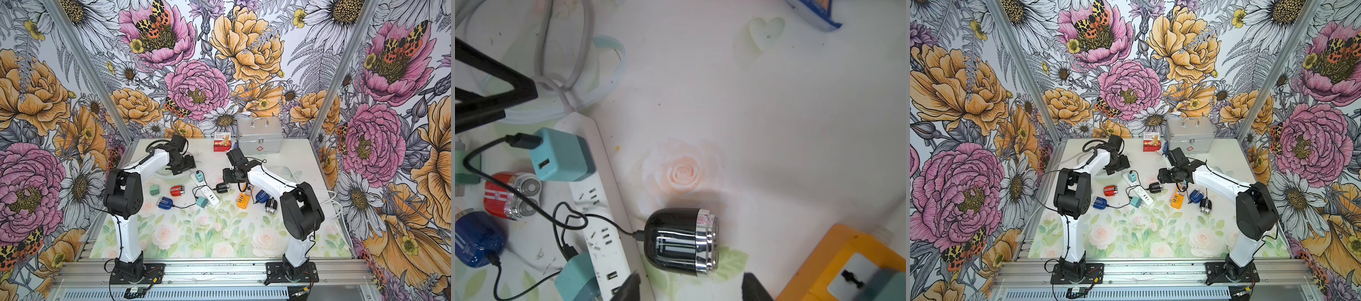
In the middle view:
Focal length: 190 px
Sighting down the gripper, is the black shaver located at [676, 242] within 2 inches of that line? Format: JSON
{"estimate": true}
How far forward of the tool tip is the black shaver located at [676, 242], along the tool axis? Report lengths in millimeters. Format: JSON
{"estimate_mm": 62}
